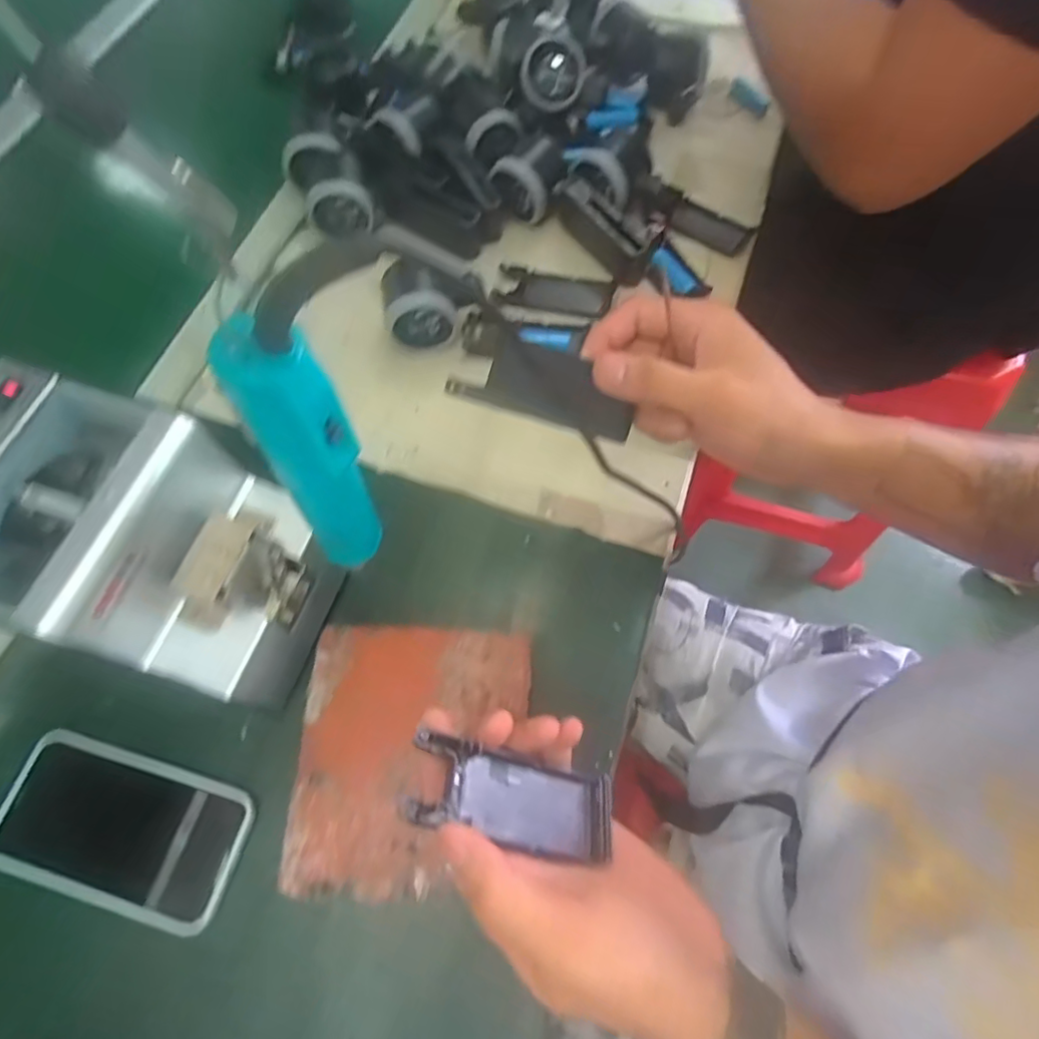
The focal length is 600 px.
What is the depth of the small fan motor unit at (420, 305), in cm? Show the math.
Endpoints: (415, 262), (415, 350)
True size ≈ 7.1 cm
Size in the image = 350 - 262 = 88 px
Depth = focal length · true size / size in the image = 600 · 7.1 / 88 = 48.4 cm
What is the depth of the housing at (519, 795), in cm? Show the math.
Endpoints: (404, 801), (611, 856)
True size ≈ 9.8 cm
Size in the image = √((611 - 404)² + (856 - 801)²) = 214 px
Depth = focal length · true size / size in the image = 600 · 9.8 / 214 = 27.5 cm
